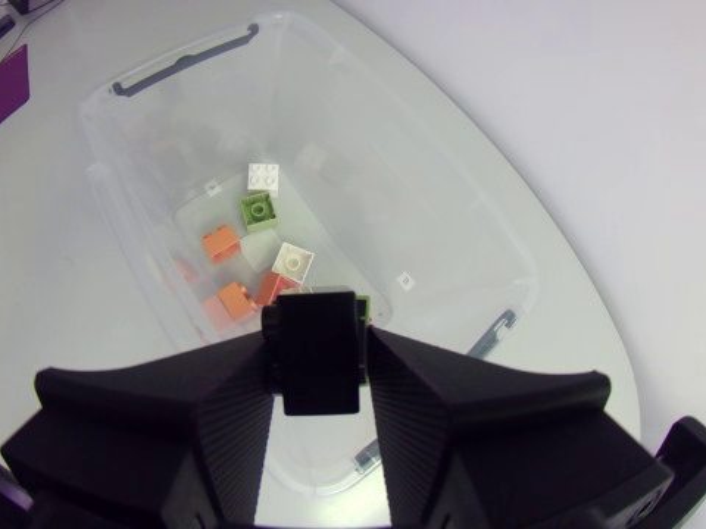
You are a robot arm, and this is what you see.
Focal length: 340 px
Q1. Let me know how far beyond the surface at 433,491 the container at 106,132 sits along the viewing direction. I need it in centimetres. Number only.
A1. 11.7

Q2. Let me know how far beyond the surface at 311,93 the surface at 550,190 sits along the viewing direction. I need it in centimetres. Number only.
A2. 19.0

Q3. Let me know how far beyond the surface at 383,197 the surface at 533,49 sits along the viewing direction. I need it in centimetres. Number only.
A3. 5.2

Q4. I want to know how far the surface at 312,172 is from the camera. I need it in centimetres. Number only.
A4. 31.6

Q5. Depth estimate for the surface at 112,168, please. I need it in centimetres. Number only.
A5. 14.7

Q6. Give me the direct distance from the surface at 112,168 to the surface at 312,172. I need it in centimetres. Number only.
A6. 19.7

